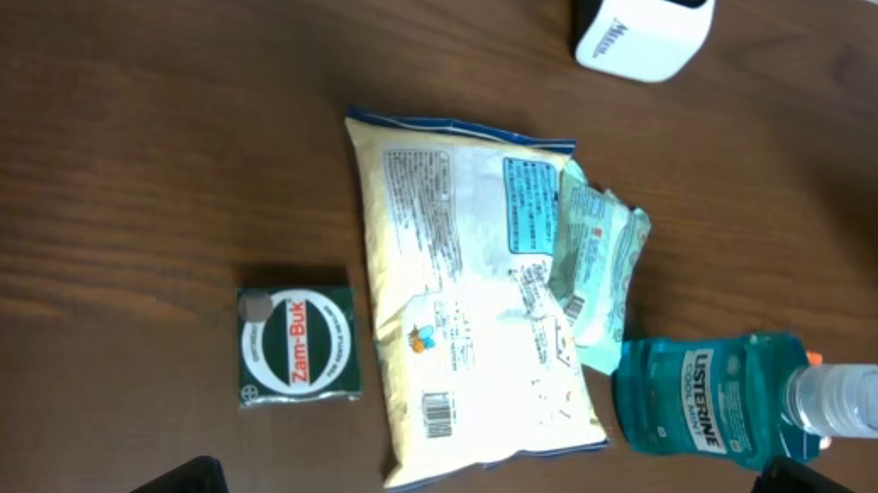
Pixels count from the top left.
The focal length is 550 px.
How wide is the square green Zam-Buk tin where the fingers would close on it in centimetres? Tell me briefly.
Just about 5.9 centimeters.
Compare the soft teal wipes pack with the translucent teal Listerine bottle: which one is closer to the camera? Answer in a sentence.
The translucent teal Listerine bottle sits closer.
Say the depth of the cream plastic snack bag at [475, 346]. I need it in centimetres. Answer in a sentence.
It's roughly 30.8 centimeters from the lens.
